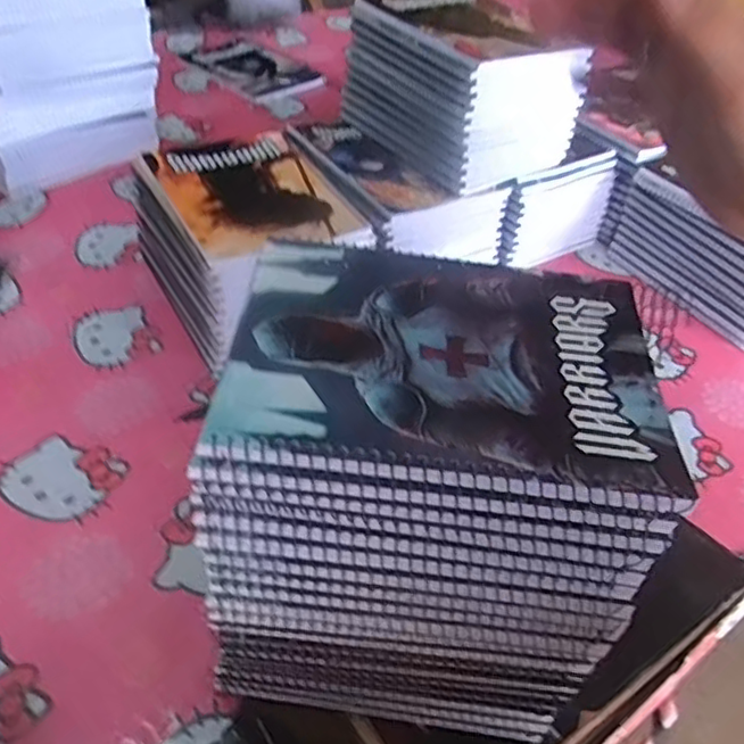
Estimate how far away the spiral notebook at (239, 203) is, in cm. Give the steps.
Edges: (134, 162), (373, 242)
Physical size ≈ 23.2 cm
Size in the image = √((373 − 134)² + (242 − 162)²) = 252 px
Focal length ≈ 710 px
Distance = focal length × physical size / size in the image = 710 × 23.2 / 252 = 65.4 cm
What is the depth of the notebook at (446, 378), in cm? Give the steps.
Edges: (203, 430), (695, 488)
Physical size ≈ 23.0 cm
Size in the image = √((695 − 203)² + (488 − 430)²) = 495 px
Distance = focal length × physical size / size in the image = 710 × 23.0 / 495 = 33.0 cm
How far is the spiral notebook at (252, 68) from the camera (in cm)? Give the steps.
Edges: (180, 56), (324, 83)
Physical size ≈ 23.5 cm
Size in the image = √((324 − 180)² + (83 − 56)²) = 147 px
Distance = focal length × physical size / size in the image = 710 × 23.5 / 147 = 113.5 cm
